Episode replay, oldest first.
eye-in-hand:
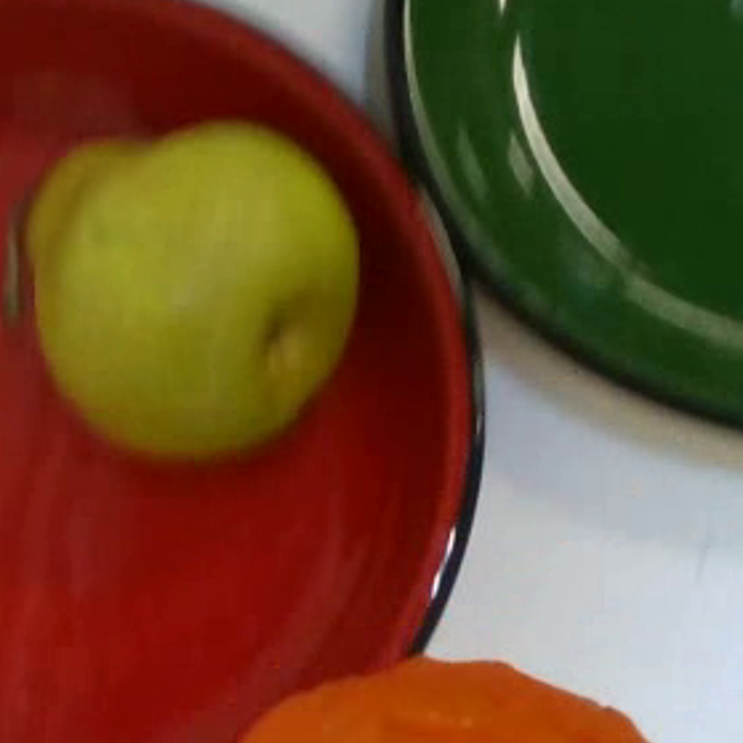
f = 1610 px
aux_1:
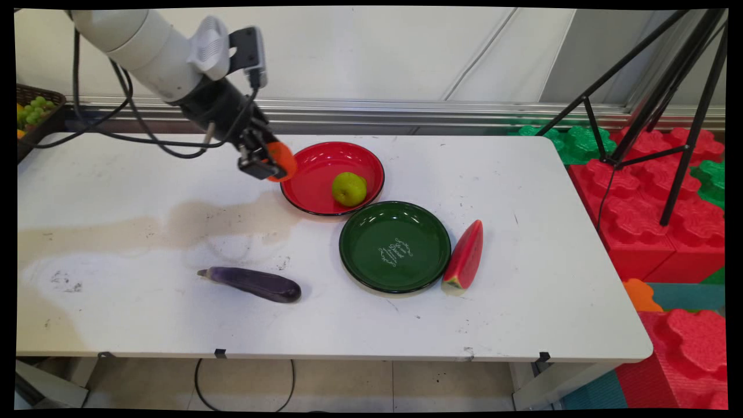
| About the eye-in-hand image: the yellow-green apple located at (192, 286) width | 3.1 inches. |
